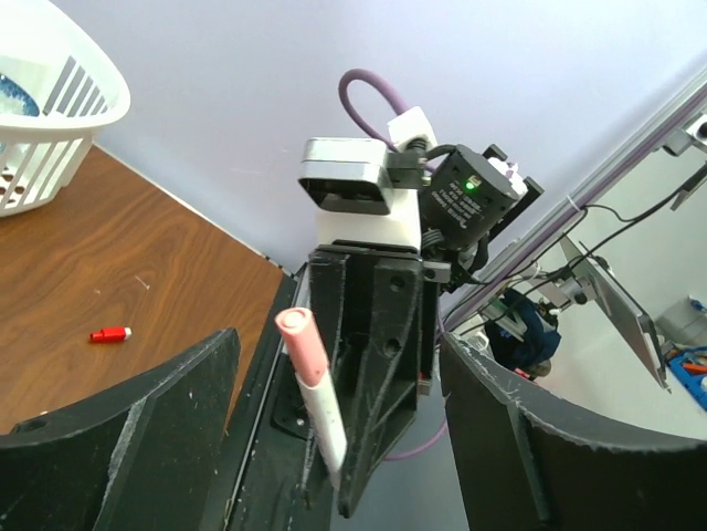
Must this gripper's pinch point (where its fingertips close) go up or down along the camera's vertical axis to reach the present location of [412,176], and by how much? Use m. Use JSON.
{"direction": "up", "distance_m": 0.070}

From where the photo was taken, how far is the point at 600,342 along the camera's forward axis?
100.62 inches

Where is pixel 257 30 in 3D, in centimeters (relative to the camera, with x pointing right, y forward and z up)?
(-16.0, 66.4, 37.1)

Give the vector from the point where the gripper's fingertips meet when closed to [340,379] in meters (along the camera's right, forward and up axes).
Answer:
(-0.002, 0.084, -0.035)

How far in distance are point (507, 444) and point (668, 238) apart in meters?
2.67

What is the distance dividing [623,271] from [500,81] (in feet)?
6.84

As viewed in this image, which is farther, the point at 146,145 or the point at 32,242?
the point at 146,145

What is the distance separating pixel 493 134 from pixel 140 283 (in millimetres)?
579

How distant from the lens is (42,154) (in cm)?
45.1

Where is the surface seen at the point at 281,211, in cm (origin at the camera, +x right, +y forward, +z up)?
(-15.0, 81.4, 10.8)

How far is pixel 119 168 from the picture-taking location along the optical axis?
69.7 cm

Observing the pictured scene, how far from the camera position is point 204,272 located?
2.155 ft

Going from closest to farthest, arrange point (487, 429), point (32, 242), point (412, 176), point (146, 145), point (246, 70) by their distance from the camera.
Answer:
point (487, 429) < point (412, 176) < point (32, 242) < point (246, 70) < point (146, 145)

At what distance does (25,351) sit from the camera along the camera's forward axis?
40.5 cm

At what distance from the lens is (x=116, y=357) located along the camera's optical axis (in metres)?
0.46

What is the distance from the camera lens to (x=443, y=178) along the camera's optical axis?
0.917 feet

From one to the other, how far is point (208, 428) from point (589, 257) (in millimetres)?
870

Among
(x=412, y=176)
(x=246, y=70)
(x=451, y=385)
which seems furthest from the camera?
(x=246, y=70)

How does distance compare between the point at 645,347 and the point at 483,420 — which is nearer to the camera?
the point at 483,420

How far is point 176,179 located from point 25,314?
1.381 feet

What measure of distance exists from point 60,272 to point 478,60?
63.9 cm

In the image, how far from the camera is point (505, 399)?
0.09m

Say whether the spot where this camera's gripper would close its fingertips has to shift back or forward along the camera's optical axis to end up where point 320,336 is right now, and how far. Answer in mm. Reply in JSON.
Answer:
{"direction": "forward", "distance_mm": 82}

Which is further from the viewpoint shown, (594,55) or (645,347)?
(645,347)

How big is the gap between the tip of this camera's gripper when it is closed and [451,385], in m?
0.04

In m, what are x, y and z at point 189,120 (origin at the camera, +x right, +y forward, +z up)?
(-0.296, 0.739, 0.257)

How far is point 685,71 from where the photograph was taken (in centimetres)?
63.8
